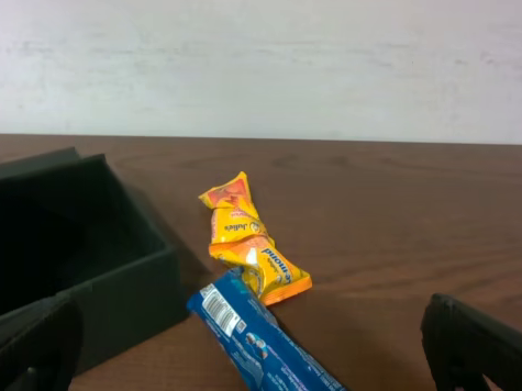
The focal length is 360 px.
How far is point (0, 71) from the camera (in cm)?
60.7
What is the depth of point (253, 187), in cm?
48.0
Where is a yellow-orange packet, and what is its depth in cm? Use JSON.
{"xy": [242, 246], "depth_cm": 32.1}
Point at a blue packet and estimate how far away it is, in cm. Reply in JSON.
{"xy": [276, 365], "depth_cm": 21.8}
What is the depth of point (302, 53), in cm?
55.3
